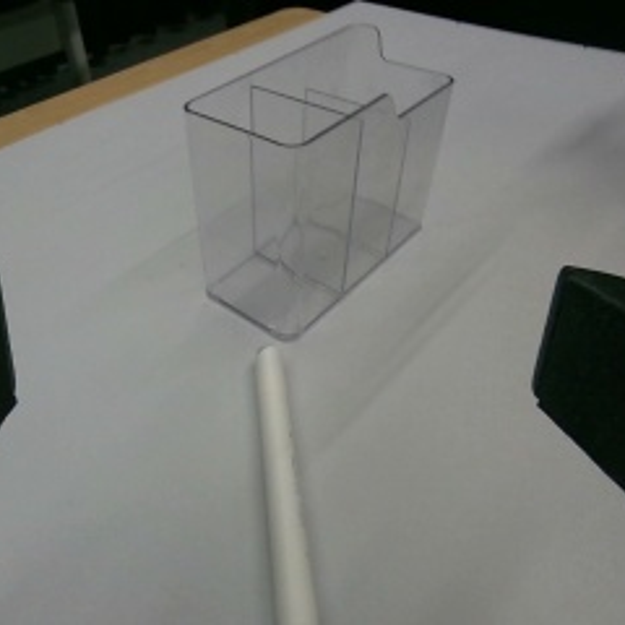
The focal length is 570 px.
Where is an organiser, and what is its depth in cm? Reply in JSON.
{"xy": [313, 207], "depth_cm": 22.9}
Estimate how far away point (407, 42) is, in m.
0.559
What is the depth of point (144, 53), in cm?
242.9
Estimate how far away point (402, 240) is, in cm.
32.0
